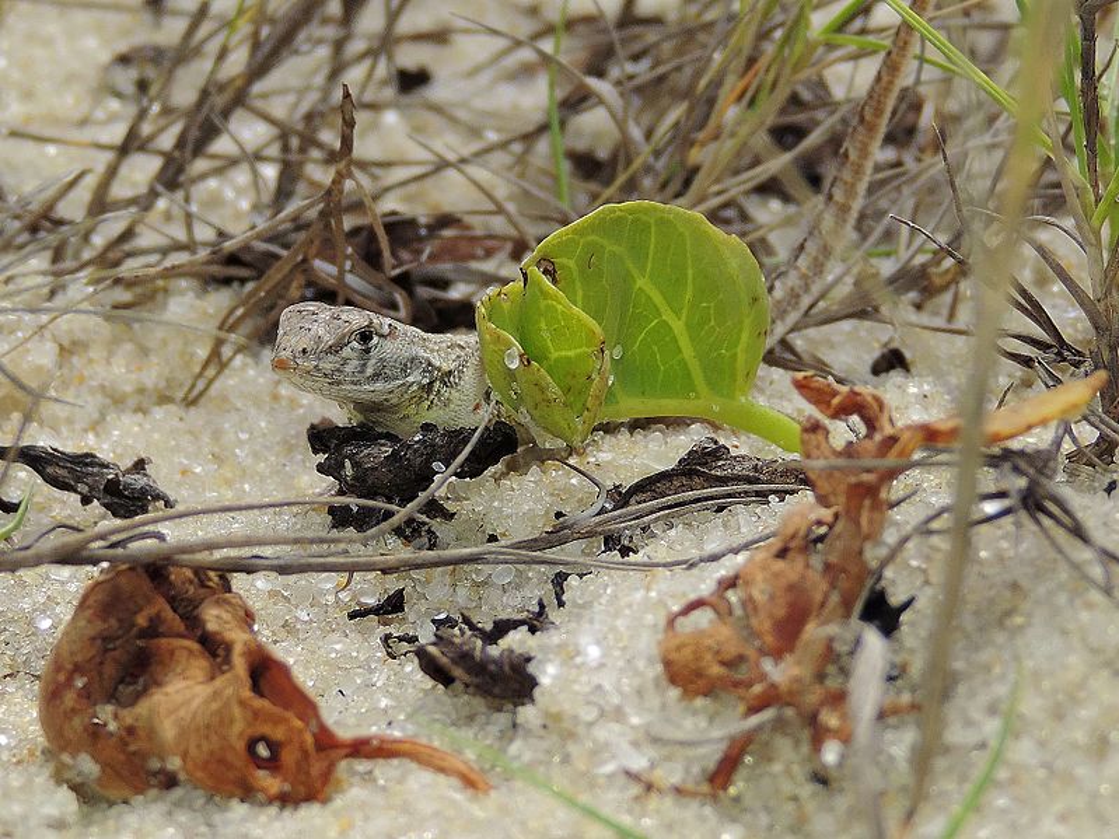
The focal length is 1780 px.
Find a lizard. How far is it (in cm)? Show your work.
Pixel: (381, 367)
Edges: (277, 336), (488, 398)
Size in pixels = √((488 − 277)² + (398 − 336)²) = 220 px
Actual size ≈ 2.3 cm
Depth = focal length × actual size ÷ size in pixels = 1780 × 2.3 ÷ 220 = 18.6 cm
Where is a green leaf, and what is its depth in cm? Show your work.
Pixel: (640, 320)
Edges: (478, 317), (763, 331)
Size in pixels = √((763 − 478)² + (331 − 317)²) = 285 px
Actual size ≈ 2.9 cm
Depth = focal length × actual size ÷ size in pixels = 1780 × 2.9 ÷ 285 = 18.1 cm
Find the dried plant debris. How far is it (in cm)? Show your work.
Pixel: (191, 696)
Edges: (52, 650), (485, 789)
Size in pixels = √((485 − 52)² + (789 − 650)²) = 455 px
Actual size ≈ 3.8 cm
Depth = focal length × actual size ÷ size in pixels = 1780 × 3.8 ÷ 455 = 14.9 cm
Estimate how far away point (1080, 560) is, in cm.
14.6
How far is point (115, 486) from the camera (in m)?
0.186
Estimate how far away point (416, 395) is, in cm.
18.8
